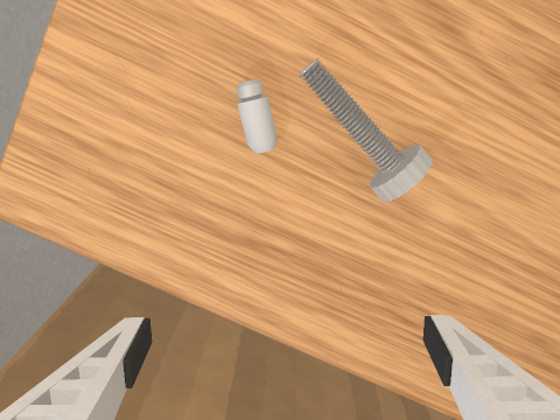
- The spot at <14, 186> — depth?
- 17.9 inches.
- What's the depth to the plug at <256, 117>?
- 16.2 inches.
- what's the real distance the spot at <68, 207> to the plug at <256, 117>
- 6.9 inches.
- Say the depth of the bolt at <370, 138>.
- 16.0 inches.
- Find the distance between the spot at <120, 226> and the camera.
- 18.2 inches.
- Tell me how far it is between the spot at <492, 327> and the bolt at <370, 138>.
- 8.0 inches.
